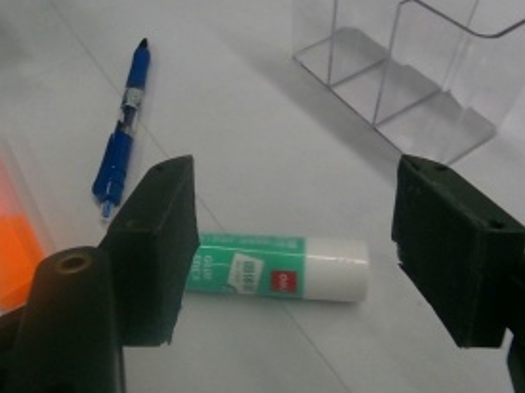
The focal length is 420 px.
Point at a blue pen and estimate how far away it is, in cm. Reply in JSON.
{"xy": [109, 182], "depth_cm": 21.7}
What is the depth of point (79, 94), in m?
0.276
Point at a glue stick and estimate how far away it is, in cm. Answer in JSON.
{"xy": [300, 268], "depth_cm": 16.6}
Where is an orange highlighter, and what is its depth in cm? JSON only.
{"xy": [10, 250], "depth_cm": 19.0}
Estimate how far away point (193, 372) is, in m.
0.167
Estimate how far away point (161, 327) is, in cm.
7.4
